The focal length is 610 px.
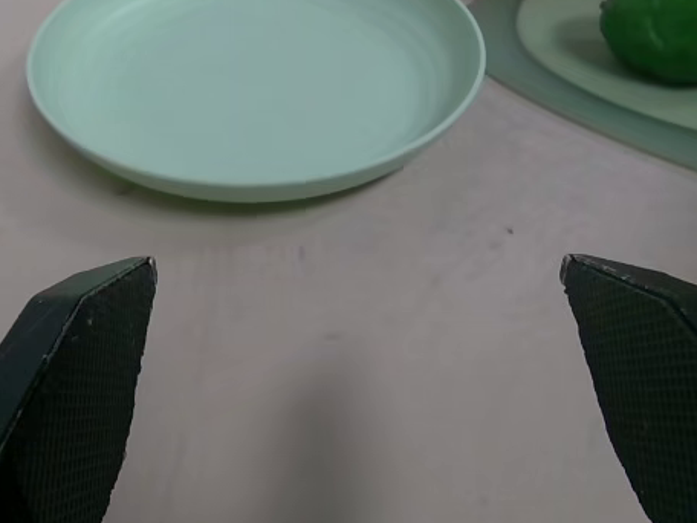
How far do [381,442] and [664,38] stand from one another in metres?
0.199

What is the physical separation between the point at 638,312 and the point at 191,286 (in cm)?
13.7

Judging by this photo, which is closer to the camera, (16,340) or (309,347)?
(16,340)

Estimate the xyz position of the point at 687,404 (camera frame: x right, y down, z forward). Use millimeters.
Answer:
(40, 17, 74)

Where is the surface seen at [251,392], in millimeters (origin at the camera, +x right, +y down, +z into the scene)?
(-27, 36, 167)

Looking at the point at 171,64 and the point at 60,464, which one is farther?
the point at 171,64

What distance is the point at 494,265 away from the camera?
0.666ft

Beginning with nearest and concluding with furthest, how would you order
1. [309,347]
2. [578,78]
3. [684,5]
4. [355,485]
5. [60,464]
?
1. [60,464]
2. [355,485]
3. [309,347]
4. [684,5]
5. [578,78]

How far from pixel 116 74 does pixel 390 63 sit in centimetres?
12.2

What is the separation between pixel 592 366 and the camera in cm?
9.7

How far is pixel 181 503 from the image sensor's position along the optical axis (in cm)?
14.7

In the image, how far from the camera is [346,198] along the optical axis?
217 mm

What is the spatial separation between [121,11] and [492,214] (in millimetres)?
204

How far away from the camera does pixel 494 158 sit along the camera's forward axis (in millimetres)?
237

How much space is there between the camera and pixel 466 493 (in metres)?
0.155

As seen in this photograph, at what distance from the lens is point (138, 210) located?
0.673ft

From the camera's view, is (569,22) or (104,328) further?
(569,22)

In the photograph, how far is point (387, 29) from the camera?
0.284 metres

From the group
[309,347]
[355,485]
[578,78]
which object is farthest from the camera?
[578,78]

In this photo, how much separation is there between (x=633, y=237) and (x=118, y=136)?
0.630 feet

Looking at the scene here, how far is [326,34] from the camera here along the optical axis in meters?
0.284

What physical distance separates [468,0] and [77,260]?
0.793 feet

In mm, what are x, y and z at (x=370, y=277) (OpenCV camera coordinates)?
(7, 5, 196)
